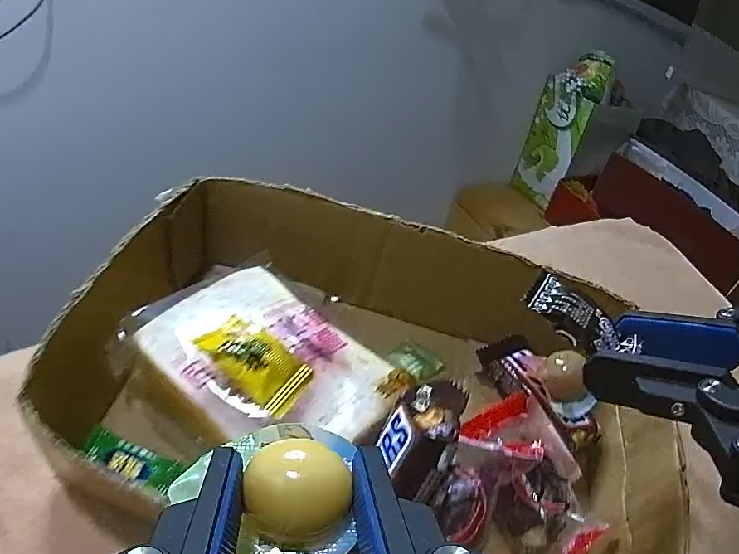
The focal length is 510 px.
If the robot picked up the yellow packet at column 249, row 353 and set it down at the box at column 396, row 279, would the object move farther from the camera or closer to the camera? farther
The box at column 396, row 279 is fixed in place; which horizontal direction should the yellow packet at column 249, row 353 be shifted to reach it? right
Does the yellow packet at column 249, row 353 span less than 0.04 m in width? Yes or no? yes
